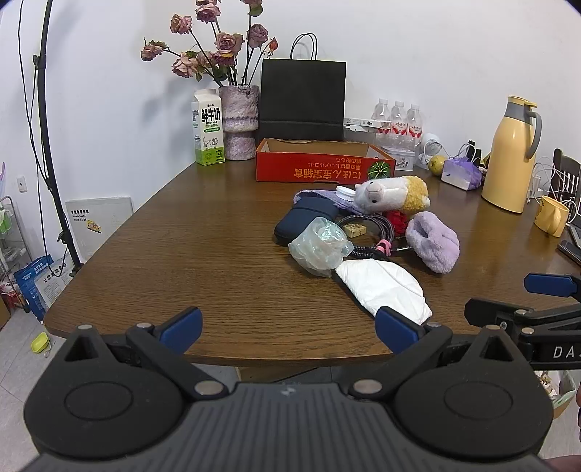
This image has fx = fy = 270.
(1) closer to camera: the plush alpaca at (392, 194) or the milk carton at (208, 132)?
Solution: plush alpaca
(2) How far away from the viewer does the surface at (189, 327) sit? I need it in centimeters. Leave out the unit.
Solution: 11.8
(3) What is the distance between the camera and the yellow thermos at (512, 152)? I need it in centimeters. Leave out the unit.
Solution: 48.7
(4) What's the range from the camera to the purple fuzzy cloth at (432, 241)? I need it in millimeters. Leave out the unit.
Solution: 290
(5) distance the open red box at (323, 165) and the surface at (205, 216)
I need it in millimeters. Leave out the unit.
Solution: 294
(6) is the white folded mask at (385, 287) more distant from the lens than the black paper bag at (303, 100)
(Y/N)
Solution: N
